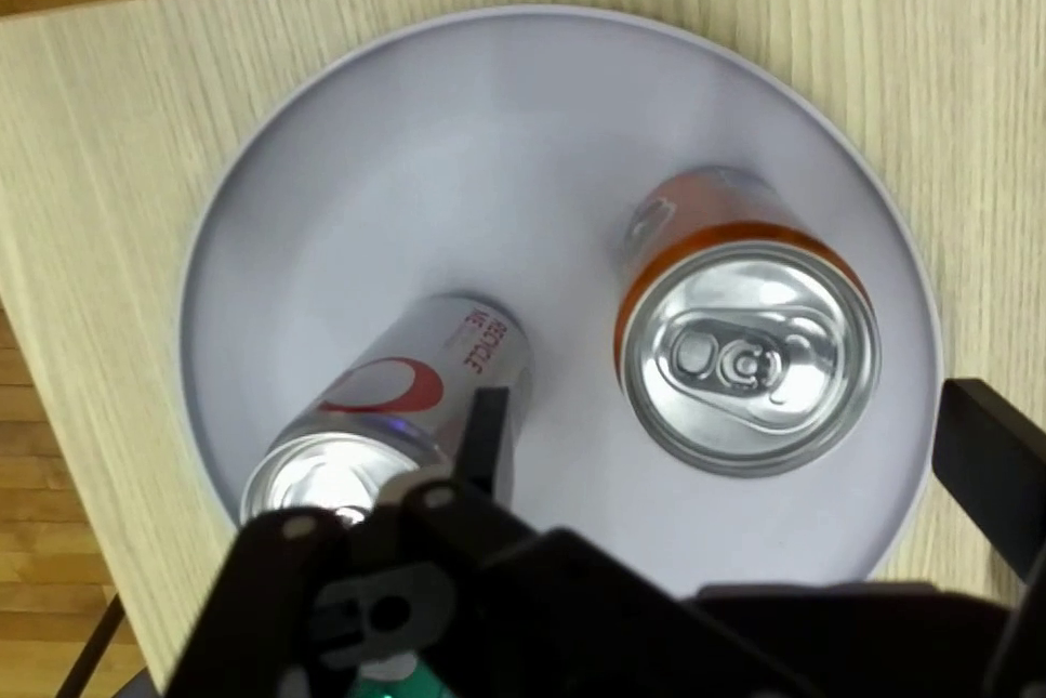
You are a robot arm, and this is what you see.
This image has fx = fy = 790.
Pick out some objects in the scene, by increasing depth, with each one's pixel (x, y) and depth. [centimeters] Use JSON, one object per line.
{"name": "silver soda can", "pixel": [744, 344], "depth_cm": 16.6}
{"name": "silver soda can", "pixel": [404, 405], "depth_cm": 19.2}
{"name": "white tray", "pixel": [504, 154], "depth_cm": 25.8}

